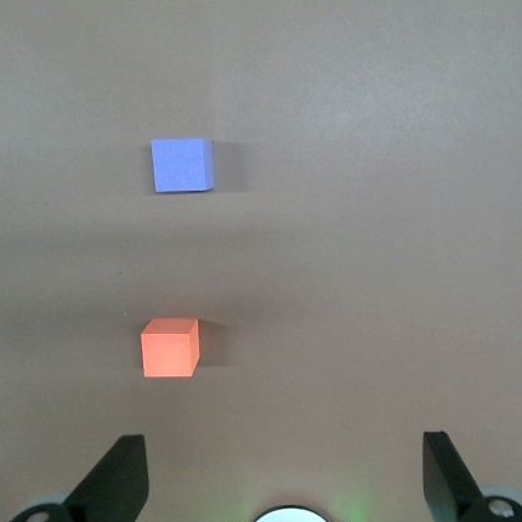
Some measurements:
how far is the blue block in front of gripper along the direction its pointing
(Unit: millimetres) 403
gripper to the blue block: go left or go right? left
